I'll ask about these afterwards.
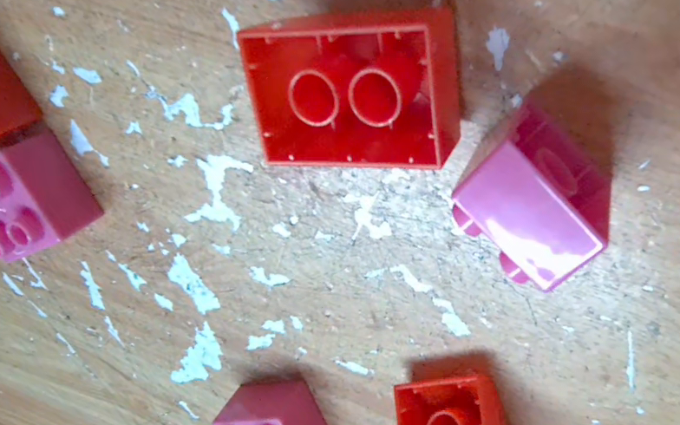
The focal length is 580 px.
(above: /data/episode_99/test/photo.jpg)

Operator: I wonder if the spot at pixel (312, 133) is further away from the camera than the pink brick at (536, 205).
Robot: Yes
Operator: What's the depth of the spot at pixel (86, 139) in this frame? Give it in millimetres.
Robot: 216 mm
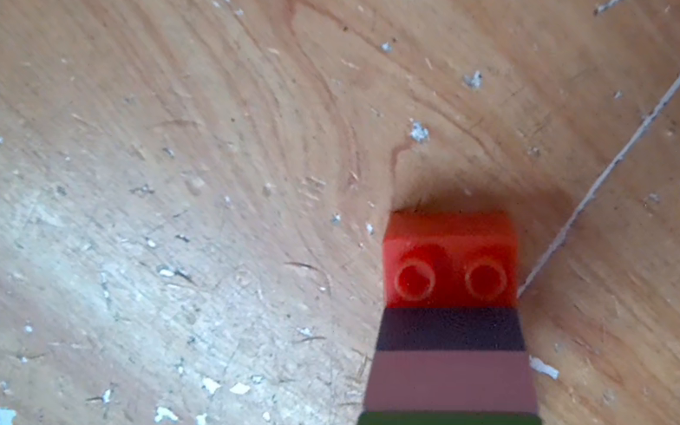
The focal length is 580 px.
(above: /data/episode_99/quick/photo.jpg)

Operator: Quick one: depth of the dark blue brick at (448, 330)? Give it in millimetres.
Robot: 125 mm
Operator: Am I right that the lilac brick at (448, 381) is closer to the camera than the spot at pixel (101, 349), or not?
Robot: Yes
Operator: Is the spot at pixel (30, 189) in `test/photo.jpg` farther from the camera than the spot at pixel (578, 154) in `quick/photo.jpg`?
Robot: Yes
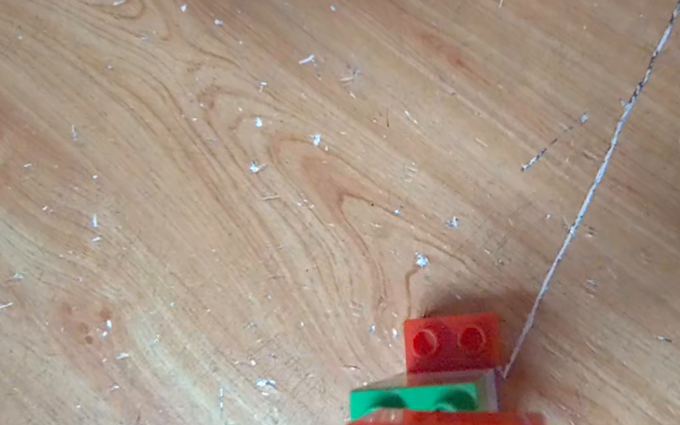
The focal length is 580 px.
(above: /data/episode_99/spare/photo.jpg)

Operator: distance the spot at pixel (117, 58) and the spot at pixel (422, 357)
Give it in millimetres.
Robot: 192 mm
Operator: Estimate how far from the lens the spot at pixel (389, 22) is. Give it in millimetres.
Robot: 244 mm
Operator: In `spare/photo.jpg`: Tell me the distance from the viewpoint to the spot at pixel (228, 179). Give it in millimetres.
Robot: 258 mm
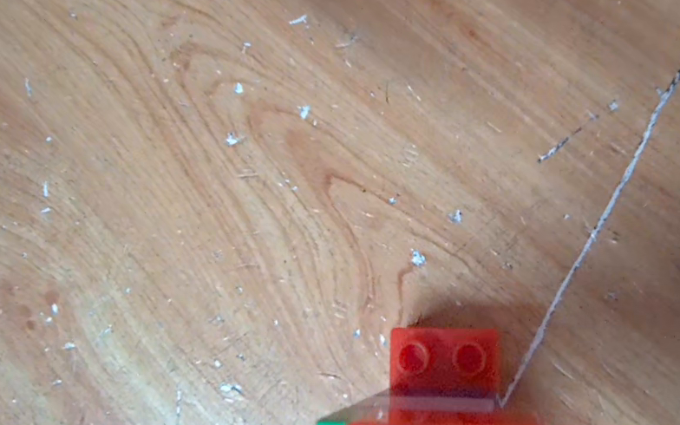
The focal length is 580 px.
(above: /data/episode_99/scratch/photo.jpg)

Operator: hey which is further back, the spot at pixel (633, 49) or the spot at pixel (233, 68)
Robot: The spot at pixel (233, 68)
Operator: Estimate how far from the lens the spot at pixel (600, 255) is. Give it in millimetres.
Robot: 174 mm
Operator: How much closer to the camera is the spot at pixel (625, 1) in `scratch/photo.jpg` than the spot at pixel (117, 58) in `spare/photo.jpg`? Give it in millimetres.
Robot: 104 mm
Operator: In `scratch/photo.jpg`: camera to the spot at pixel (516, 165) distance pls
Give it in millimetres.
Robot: 188 mm
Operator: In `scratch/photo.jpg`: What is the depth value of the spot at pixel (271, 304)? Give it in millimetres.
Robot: 208 mm
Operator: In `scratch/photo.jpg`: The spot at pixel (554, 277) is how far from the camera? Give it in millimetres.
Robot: 178 mm
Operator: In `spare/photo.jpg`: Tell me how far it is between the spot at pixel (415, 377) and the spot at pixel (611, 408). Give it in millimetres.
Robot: 72 mm
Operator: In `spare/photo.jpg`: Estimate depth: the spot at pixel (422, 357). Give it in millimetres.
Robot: 193 mm
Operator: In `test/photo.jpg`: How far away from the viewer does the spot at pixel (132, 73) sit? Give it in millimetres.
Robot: 196 mm
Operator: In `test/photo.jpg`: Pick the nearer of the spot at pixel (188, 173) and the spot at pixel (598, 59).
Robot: The spot at pixel (598, 59)
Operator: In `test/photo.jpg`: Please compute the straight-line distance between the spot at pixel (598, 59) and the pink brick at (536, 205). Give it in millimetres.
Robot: 41 mm
